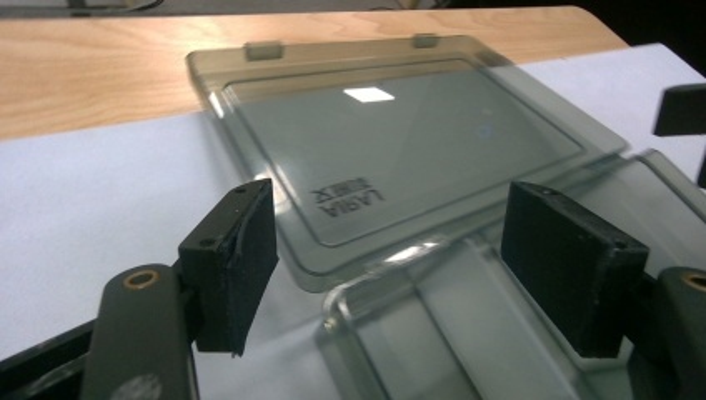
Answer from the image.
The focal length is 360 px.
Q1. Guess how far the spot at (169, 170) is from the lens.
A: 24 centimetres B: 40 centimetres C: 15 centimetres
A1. C

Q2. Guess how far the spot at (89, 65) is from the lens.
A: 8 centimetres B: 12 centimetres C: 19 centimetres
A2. C

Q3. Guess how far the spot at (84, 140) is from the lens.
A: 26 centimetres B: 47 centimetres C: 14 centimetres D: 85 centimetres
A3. C

